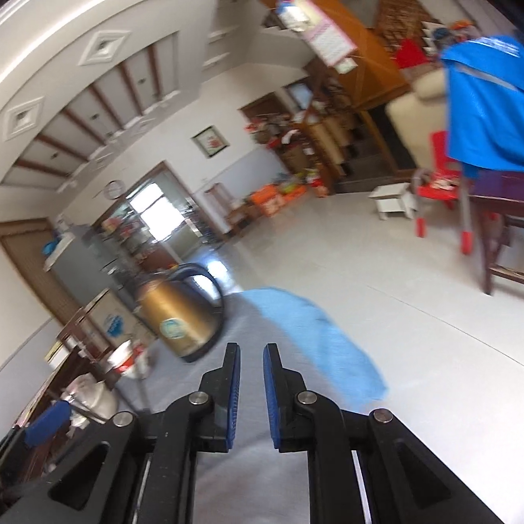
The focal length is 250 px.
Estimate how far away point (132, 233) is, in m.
4.405
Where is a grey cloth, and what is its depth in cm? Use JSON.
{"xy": [248, 484], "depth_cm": 23.6}
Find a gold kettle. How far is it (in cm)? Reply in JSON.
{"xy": [183, 317], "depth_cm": 55.3}
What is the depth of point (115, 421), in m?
0.063
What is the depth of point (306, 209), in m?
3.209
